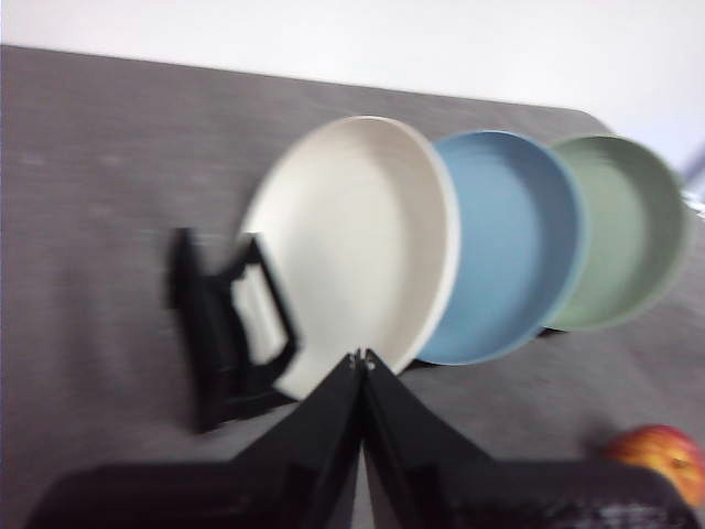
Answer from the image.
Q1. Say someone nudges the plate near x=522, y=217 straight away from the middle of the picture. Would it slide left or right?
a. left
b. right
A1. b. right

Q2. Holding the gripper still, which way must the apple be shifted, left or right as the camera sees it, to end up at the gripper?
a. left
b. right
A2. a. left

Q3. If the apple were slid left in the camera's view with the gripper held still, would the two get closer?
a. yes
b. no
A3. a. yes

